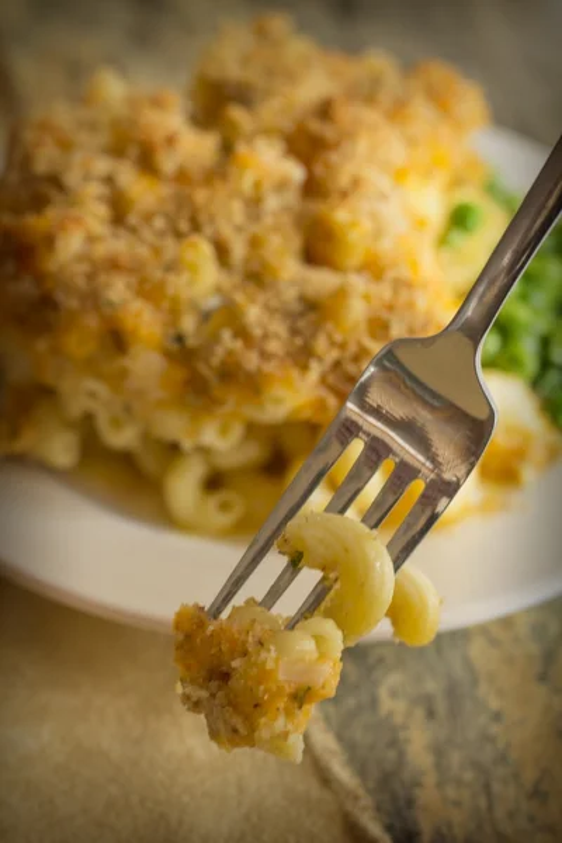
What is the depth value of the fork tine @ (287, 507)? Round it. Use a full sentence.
The camera sees the fork tine @ (287, 507) at a depth of 27 cm.
